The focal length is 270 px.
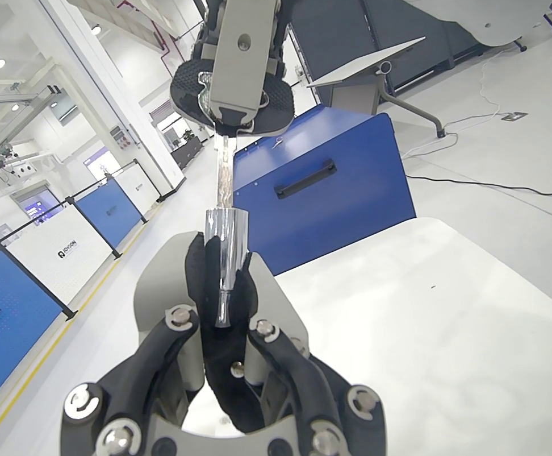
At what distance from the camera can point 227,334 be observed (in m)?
0.105

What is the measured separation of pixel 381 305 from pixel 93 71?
19.615 ft

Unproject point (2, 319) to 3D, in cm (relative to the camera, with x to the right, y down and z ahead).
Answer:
(-263.5, 86.0, 206.6)

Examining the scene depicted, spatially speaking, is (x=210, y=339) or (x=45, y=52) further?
(x=45, y=52)

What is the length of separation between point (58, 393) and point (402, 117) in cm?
416.0

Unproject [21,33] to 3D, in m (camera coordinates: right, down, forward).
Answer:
(-4.194, -3.343, 3.956)

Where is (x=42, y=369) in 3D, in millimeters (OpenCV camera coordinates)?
(-2134, 1290, 1993)

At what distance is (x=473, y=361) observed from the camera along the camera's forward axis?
1.107 ft

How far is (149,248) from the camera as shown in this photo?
361.4 cm

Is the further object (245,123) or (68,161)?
(68,161)

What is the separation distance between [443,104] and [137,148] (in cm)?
541.0

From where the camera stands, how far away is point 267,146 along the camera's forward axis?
1002 millimetres

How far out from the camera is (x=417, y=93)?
3.810 metres

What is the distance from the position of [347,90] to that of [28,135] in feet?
21.436

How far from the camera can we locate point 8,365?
1.938 meters

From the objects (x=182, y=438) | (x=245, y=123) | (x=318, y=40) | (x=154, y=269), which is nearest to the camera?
(x=182, y=438)

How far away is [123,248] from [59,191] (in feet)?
9.714

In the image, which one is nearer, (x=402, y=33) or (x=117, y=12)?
(x=402, y=33)

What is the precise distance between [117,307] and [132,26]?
20.889 feet

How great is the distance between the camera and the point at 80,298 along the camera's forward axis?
119.66 inches

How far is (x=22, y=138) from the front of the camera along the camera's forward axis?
5.128 m

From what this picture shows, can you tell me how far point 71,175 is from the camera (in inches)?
221.84

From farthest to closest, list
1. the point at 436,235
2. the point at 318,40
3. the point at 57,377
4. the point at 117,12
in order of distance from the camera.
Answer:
the point at 117,12
the point at 318,40
the point at 57,377
the point at 436,235
